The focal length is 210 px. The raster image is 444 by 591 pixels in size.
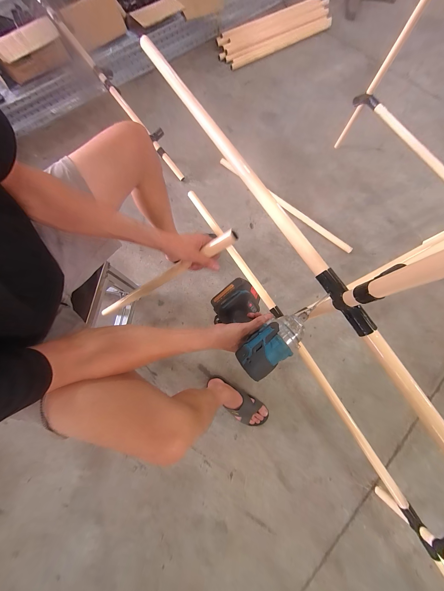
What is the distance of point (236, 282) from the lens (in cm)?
53.2

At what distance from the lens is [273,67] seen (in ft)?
3.974

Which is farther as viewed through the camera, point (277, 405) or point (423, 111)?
point (423, 111)

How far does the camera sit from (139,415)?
0.331 m

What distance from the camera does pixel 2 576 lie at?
0.664 m

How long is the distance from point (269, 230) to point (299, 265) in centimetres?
21.6

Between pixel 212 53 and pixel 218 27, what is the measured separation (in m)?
0.174

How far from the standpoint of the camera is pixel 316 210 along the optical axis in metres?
0.945

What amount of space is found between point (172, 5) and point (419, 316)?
6.183ft

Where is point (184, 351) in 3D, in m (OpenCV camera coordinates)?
(-0.070, 0.105, 0.387)

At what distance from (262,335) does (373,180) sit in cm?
116.0

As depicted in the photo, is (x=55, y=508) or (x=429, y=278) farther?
(x=55, y=508)

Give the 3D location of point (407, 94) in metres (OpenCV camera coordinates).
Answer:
(0.997, -1.078, 1.106)

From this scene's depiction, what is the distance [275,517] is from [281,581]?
14.3 centimetres

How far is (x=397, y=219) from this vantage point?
971 millimetres

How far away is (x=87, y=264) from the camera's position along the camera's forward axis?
50.0cm

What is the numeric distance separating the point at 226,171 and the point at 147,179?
0.623 meters

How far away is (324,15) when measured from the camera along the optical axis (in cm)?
126.5

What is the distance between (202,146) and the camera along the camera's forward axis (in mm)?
1075

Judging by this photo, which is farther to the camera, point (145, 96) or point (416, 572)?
point (145, 96)

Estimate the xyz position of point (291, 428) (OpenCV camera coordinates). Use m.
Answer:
(0.248, 0.477, 0.741)

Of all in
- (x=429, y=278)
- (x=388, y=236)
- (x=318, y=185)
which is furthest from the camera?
(x=318, y=185)

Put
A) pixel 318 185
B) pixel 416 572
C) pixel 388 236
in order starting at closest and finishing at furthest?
pixel 416 572
pixel 388 236
pixel 318 185
